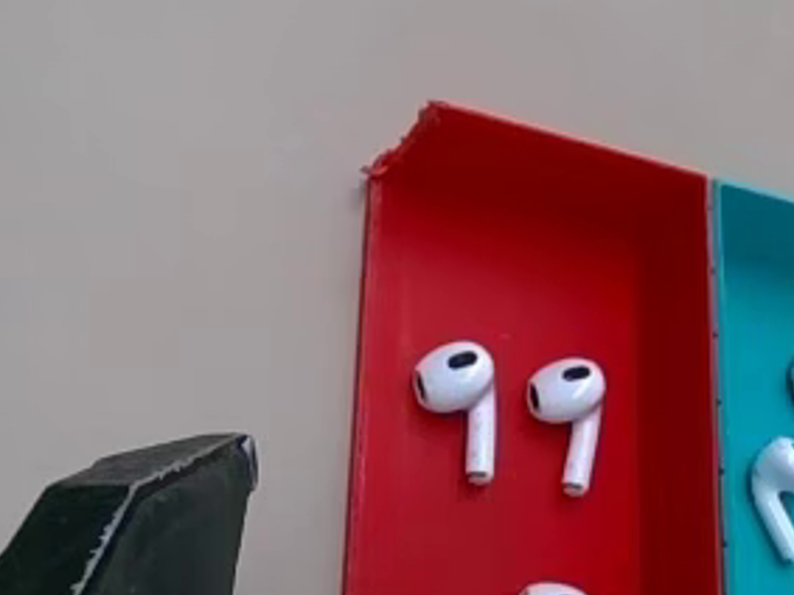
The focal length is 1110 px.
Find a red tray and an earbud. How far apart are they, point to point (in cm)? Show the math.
Red tray: pixel (542, 245), depth ≈ 27.7 cm
Earbud: pixel (455, 377), depth ≈ 24.3 cm
Offset across the image ≈ 3.9 cm
Depth offset = 27.7 − 24.3 = 3.4 cm
Total distance = √(offset across the image² + depth offset²) = √(3.9² + 3.4²) = 5.2 cm
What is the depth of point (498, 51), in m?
0.294
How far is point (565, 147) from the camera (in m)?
0.251
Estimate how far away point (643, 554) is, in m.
0.261
